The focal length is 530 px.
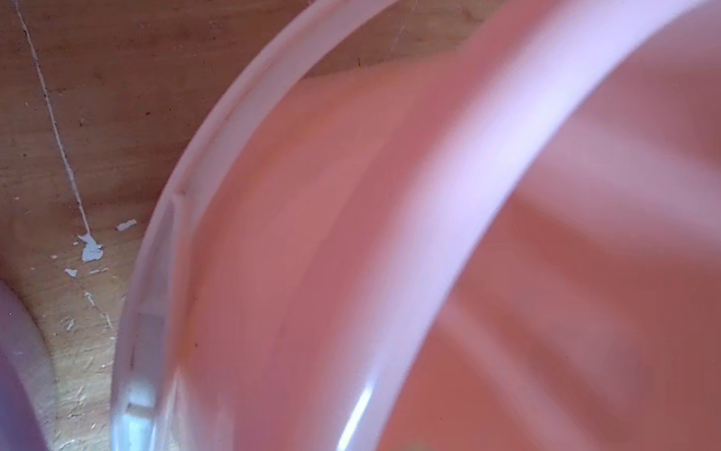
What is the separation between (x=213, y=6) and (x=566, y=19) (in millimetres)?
251

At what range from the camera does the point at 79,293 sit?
0.242 m

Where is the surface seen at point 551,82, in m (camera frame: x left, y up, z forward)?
(-0.021, 0.016, 0.068)

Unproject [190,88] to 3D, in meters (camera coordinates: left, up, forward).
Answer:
(0.091, 0.068, 0.272)

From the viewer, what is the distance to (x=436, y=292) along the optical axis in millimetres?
65

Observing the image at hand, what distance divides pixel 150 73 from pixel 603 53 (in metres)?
0.243

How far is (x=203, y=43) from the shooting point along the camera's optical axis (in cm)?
27.7

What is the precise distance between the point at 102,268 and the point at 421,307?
230 millimetres

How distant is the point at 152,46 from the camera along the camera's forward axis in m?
0.265

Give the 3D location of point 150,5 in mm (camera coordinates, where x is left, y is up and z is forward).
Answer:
(110, 108, 265)

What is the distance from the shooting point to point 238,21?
286 millimetres

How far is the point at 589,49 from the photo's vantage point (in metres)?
0.070

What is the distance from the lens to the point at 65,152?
0.798 feet

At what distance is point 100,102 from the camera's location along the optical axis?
0.826 ft

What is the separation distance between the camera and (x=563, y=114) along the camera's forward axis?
0.069 meters
